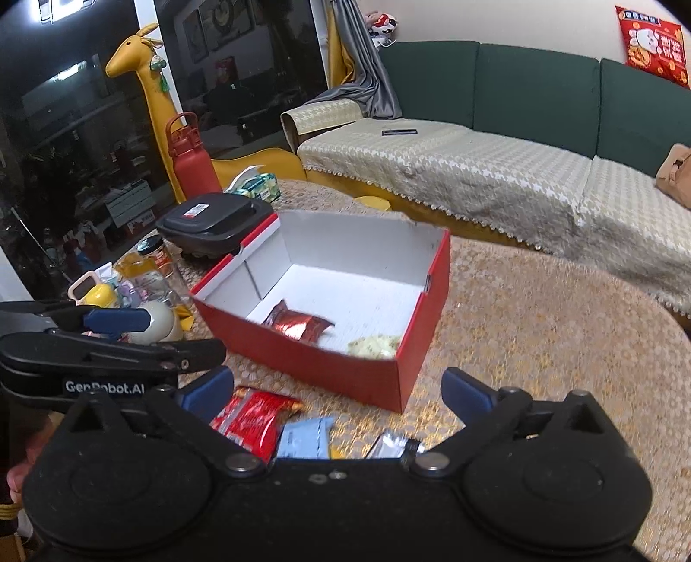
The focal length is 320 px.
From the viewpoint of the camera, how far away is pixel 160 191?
2.283 m

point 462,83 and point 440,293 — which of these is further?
point 462,83

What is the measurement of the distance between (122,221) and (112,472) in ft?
9.350

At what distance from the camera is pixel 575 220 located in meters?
0.727

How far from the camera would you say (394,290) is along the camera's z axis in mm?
470

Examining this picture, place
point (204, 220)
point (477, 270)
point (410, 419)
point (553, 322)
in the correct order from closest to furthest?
point (410, 419) → point (553, 322) → point (477, 270) → point (204, 220)

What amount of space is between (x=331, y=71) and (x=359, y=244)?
5.527 feet

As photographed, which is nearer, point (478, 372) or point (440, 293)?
point (478, 372)

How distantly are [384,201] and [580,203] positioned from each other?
762mm

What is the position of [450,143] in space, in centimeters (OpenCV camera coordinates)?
(45.7, -61.8, 116.0)

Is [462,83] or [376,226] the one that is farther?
[462,83]

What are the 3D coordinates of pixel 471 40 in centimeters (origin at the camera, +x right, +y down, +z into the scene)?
(68.7, -130.9, 117.1)

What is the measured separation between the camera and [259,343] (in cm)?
35.1

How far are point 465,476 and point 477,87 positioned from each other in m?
1.675

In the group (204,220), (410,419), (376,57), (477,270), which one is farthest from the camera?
(376,57)

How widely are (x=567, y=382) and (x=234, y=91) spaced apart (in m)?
2.227

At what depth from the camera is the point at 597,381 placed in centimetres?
28.9

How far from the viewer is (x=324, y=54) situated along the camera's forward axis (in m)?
1.562

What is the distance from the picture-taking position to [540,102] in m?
1.027

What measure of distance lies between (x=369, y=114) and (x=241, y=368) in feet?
5.485

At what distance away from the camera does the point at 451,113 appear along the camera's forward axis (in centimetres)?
137.1

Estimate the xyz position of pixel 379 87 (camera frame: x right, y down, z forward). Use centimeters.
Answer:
(22.1, -113.2, 149.1)

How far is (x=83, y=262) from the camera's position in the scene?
6.400ft
